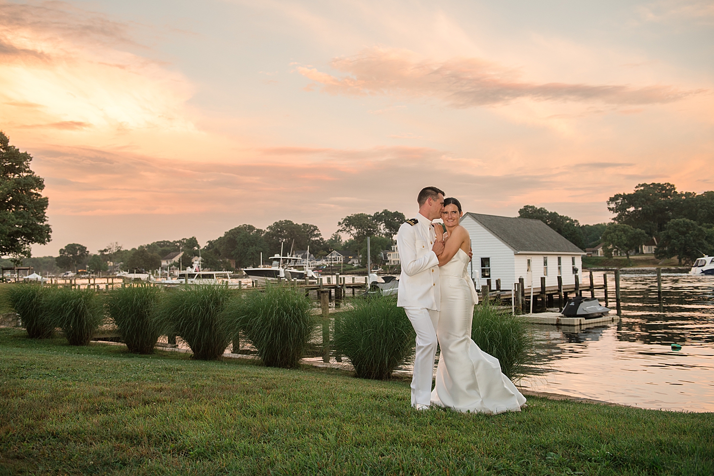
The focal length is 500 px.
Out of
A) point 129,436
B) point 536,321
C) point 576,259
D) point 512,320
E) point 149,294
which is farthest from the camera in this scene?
point 576,259

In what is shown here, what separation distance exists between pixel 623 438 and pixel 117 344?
13482 millimetres

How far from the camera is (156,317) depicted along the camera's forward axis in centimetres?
1154

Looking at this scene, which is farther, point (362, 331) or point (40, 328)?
point (40, 328)

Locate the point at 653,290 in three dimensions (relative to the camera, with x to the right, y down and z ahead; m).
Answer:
(27.61, 4.89, 46.75)

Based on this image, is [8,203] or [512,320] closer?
[512,320]

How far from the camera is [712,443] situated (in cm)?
402

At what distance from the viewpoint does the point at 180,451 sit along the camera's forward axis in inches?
157

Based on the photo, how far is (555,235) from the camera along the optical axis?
41.2 meters

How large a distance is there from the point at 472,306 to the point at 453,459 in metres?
2.18

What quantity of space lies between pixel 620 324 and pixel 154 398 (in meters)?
25.6

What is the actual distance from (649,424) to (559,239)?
38.2 metres

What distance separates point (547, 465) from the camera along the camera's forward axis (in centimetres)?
361

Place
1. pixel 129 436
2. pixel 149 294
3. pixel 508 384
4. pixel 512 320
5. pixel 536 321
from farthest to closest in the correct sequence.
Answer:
pixel 536 321 → pixel 149 294 → pixel 512 320 → pixel 508 384 → pixel 129 436

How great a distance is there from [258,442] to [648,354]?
16018 millimetres

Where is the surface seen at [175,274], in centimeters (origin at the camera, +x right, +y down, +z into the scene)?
(-2559, 518, 7040)

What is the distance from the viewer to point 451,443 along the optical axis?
404 cm

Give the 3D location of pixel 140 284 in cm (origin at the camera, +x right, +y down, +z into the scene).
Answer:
(-566, 122, 1303)

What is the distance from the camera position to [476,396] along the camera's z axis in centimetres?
530

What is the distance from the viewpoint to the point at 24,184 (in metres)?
32.0

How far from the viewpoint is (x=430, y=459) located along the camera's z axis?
3.66 metres

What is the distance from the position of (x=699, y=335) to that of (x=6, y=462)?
23465mm

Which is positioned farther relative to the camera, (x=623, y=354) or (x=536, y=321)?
(x=536, y=321)
